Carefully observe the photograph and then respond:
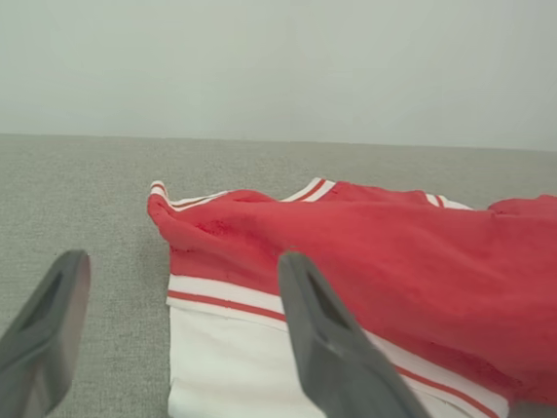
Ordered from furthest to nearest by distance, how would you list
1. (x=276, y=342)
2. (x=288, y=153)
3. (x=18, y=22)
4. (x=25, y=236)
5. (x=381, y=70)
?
1. (x=381, y=70)
2. (x=18, y=22)
3. (x=288, y=153)
4. (x=25, y=236)
5. (x=276, y=342)

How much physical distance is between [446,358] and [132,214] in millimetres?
204

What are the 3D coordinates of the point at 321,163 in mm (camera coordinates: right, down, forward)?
(36, -40, 443)

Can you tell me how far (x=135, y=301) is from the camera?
245 mm

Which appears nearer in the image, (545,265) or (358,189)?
(545,265)

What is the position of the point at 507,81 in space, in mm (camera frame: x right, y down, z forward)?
(312, -176, 756)

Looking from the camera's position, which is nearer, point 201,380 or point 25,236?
point 201,380

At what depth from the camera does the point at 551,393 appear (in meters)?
0.226

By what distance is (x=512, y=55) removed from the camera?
740 mm

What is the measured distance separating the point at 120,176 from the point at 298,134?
1.271 feet

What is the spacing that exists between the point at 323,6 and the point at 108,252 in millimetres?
484

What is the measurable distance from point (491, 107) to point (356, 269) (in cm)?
62.5

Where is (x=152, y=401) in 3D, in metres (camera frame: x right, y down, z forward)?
(-0.055, 0.086, 0.199)

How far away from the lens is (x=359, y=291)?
232mm

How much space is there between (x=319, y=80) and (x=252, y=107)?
95 mm

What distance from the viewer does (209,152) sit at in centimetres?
43.2

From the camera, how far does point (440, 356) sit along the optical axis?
9.37 inches

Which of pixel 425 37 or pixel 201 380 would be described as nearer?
pixel 201 380

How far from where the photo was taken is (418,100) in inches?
28.95

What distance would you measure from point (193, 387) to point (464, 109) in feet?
2.194

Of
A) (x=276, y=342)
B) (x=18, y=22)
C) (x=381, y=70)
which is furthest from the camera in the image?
(x=381, y=70)

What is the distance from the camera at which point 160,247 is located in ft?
0.949

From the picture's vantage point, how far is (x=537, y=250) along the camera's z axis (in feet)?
0.805
